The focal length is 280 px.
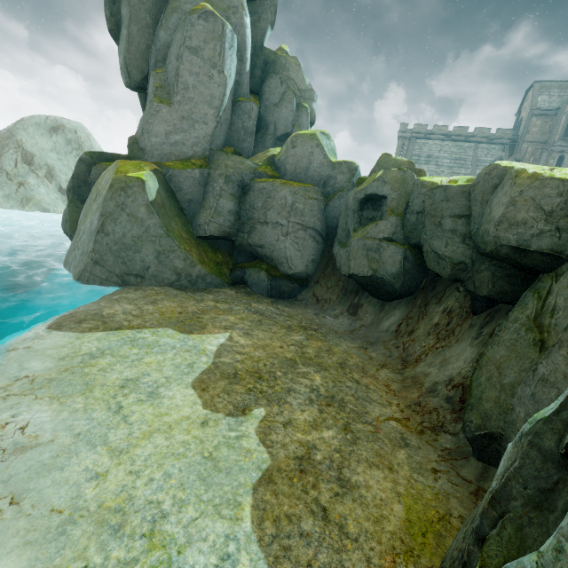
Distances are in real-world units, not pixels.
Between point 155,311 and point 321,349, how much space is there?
6.27 metres

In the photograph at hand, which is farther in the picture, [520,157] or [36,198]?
[520,157]

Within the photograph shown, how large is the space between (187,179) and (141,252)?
479 centimetres

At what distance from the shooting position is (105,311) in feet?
32.1

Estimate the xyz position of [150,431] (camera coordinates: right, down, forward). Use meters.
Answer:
(-2.45, 2.71, 5.21)

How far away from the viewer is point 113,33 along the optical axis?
1792cm

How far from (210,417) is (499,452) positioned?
5377 millimetres

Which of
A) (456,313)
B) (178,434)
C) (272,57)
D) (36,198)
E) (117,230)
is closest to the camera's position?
(178,434)

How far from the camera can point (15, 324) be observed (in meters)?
13.9

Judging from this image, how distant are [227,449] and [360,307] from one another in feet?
29.5

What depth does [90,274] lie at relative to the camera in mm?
12922

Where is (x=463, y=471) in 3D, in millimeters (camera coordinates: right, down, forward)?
(3431, 3584, 5422)

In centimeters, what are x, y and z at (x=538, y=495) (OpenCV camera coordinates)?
(195, 162, 218)

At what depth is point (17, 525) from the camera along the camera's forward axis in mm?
3514

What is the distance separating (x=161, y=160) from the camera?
15.2 metres

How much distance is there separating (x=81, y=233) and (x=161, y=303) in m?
6.60

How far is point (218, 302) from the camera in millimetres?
12766

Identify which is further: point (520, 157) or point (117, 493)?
point (520, 157)

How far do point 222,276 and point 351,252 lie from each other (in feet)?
23.2

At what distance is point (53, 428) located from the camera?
16.3 feet

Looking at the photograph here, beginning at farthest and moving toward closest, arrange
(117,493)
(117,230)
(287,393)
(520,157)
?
(520,157) → (117,230) → (287,393) → (117,493)

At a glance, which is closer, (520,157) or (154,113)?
(154,113)

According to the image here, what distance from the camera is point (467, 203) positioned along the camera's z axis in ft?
25.8
